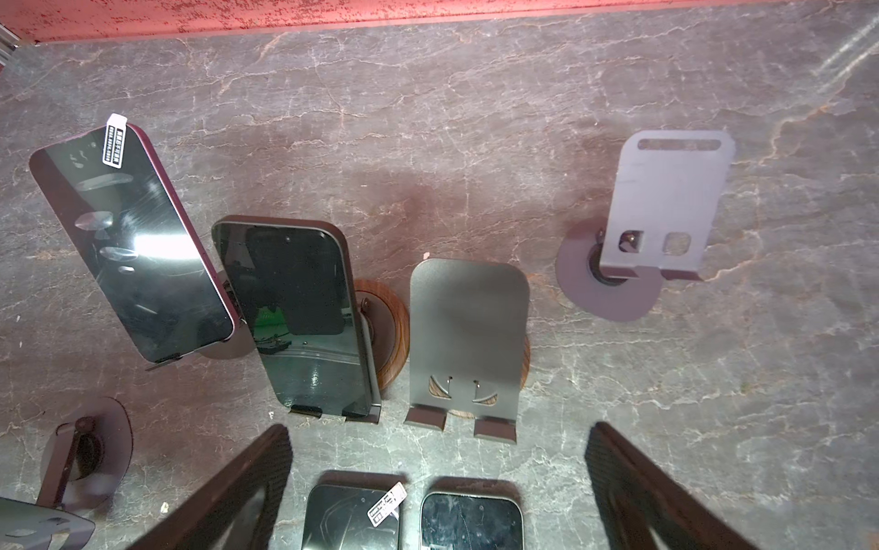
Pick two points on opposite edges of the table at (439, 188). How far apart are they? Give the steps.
Real size ≈ 43.7 cm
Opposite edges: (439, 24), (439, 475)
Size in the image = 475 − 24 = 451 px
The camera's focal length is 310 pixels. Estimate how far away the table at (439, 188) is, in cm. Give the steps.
Depth = focal length × real size ÷ size in the image = 310 × 43.7 ÷ 451 = 30.0 cm
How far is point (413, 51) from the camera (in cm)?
36.2
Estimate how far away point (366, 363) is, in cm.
20.3
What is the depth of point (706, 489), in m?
0.210
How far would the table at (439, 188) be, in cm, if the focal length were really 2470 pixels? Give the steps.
Depth = focal length × real size ÷ size in the image = 2470 × 43.7 ÷ 451 = 239.3 cm
